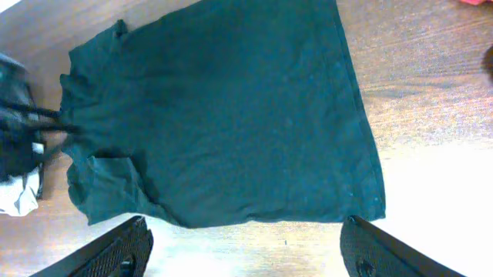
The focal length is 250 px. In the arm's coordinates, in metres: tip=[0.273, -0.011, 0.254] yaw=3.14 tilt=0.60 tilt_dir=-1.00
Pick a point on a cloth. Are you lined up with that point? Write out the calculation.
Cloth: pixel (211, 99)
Spot straight below the gripper: (311, 175)
Gap right in the image ~ -0.155 m
Gap up in the image ~ 0.117 m
Image right, in the arm's axes = (cos(yaw), sin(yaw)) = (cos(3.14), sin(3.14)) = (-1.000, 0.002)
Image up, in the arm's axes = (-sin(yaw), cos(yaw)) = (-0.002, -1.000)
Move = gap right * image right + gap up * image up = -0.155 * (-1.000, 0.002) + 0.117 * (-0.002, -1.000) = (0.155, -0.117) m
Target = tip + move = (0.273, -0.011) + (0.155, -0.117) = (0.428, -0.128) m
Length of the move = sqrt(0.155**2 + (-0.117)**2) = 0.194 m
Lined up (within 0.02 m)? 0.194 >= 0.02, so no
